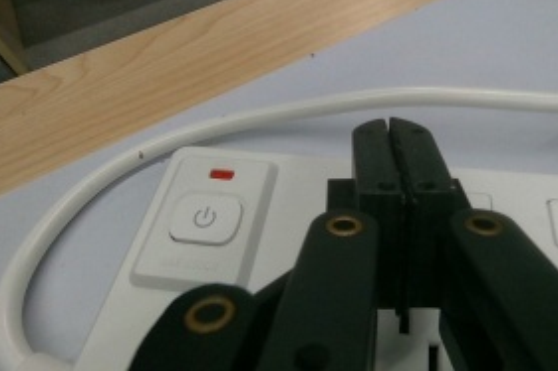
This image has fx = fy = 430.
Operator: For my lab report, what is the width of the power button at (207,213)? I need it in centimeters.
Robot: 2cm
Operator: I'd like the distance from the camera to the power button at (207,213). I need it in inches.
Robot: 4in
